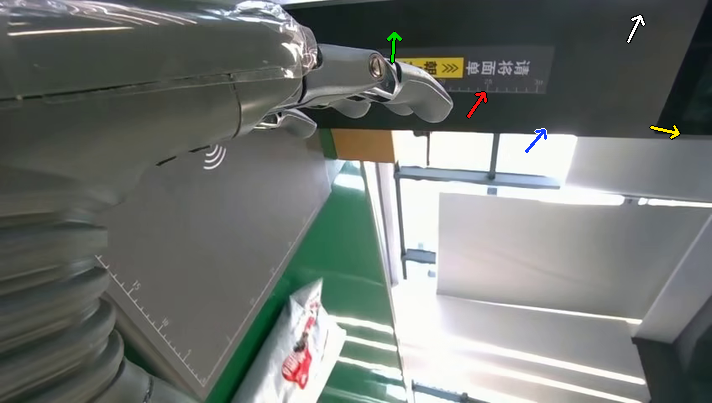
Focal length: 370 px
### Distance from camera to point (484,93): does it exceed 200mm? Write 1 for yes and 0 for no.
1

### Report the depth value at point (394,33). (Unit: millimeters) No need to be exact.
Around 361mm.

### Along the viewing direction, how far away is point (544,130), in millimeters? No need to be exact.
Around 358mm.

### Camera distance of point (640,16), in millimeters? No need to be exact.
Around 286mm.

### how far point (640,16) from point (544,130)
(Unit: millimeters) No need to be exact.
Around 112mm.

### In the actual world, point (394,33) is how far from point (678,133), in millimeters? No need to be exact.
Around 275mm.

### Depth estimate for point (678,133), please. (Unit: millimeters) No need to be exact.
Around 320mm.

